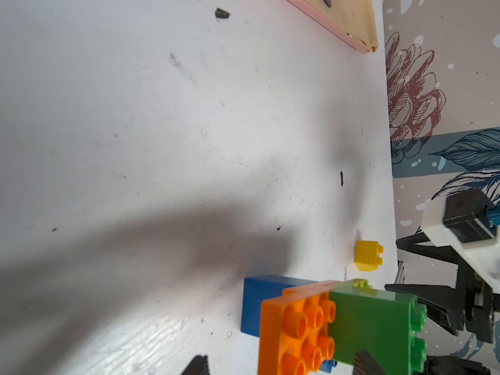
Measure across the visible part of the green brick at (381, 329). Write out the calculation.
Physical size ~ 4.2 cm
Edges: (335, 317), (425, 342)
Apparent size = sqrt((425 - 335)**2 + (342 - 317)**2) = 93 px
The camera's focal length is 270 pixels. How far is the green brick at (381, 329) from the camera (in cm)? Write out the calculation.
Distance from the camera = focal length * physical size / apparent size = 270 * 4.2 / 93 = 12.2 cm
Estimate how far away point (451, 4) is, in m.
0.534
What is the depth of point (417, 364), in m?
0.120
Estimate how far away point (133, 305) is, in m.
0.112
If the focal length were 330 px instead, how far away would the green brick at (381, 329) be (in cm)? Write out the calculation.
Distance from the camera = focal length * physical size / apparent size = 330 * 4.2 / 93 = 14.9 cm
